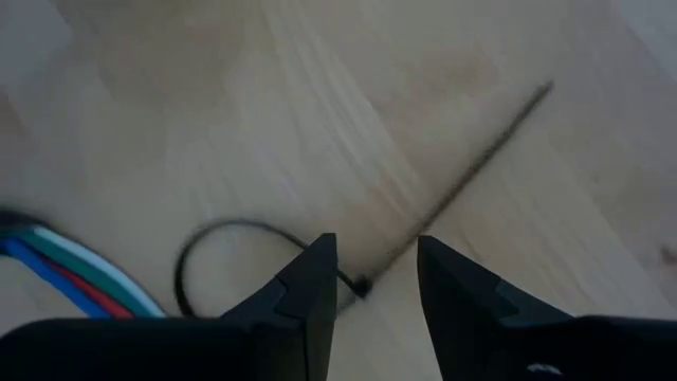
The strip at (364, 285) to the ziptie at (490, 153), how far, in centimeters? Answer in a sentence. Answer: It's about 6.9 centimetres.
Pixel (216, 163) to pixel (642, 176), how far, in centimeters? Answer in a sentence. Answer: It's about 16.0 centimetres.
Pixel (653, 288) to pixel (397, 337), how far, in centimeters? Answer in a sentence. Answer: It's about 9.2 centimetres.
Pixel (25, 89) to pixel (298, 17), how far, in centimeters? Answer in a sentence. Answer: It's about 13.1 centimetres.
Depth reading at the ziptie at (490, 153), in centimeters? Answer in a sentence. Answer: The depth is 12.8 centimetres.
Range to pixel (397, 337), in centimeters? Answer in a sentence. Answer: That's 13.5 centimetres.
